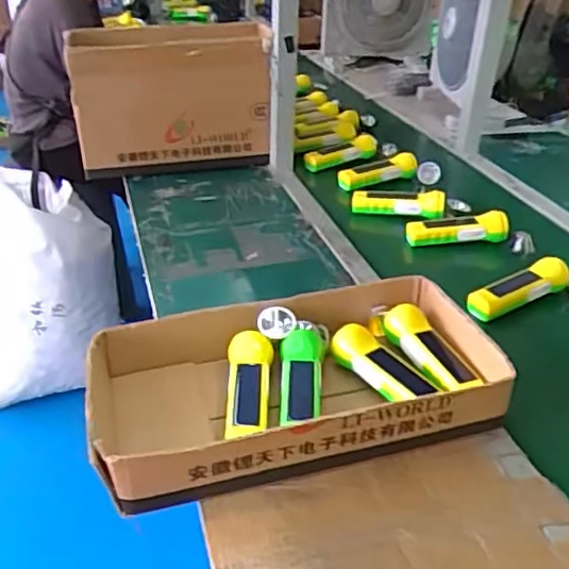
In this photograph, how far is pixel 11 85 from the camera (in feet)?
5.568

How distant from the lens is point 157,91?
119.4 cm

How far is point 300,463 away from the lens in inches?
24.46

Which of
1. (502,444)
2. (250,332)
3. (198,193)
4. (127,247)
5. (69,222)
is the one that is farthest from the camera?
(127,247)

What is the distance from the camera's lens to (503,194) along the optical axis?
123.9cm

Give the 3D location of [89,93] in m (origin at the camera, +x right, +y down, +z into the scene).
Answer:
(-0.358, -0.352, 1.180)

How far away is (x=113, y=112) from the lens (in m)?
1.196

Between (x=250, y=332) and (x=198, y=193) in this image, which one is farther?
(x=198, y=193)

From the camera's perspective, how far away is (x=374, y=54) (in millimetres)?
2036

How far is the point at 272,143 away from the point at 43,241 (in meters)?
0.682

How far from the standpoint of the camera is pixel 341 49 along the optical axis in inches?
81.19

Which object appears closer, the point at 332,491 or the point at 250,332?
the point at 332,491

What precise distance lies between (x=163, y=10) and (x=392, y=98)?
135.1 centimetres

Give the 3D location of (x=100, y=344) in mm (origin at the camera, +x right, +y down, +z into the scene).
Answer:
(-206, 67, 721)

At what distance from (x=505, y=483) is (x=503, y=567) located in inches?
3.73

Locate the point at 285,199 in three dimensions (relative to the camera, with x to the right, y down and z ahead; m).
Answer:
(0.002, -0.159, 1.196)

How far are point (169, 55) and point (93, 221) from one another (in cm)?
66.2

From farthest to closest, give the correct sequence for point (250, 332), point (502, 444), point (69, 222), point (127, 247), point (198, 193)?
point (127, 247) > point (69, 222) > point (198, 193) > point (250, 332) > point (502, 444)

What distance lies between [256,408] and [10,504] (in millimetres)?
1204

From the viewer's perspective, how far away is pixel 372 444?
2.091 feet

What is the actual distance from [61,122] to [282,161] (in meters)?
0.740

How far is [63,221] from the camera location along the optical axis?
5.283ft
